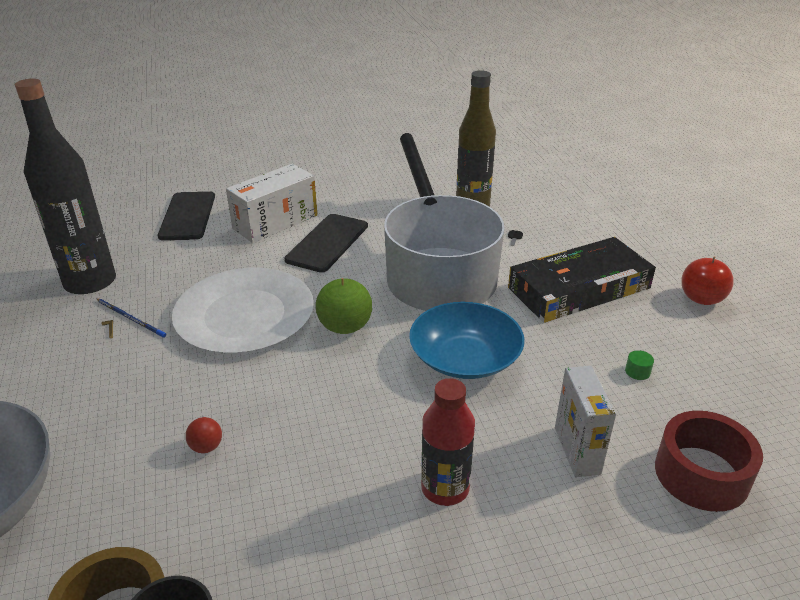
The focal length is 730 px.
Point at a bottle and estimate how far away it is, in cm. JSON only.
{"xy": [447, 445], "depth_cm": 70.9}
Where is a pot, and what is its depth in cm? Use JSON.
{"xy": [441, 236], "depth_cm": 114.3}
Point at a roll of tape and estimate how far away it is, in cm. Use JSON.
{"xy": [718, 442], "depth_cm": 81.0}
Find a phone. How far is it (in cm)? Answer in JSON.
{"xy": [187, 216], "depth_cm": 122.9}
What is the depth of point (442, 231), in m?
1.14
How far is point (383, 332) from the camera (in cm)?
99.4
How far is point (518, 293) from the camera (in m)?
1.05
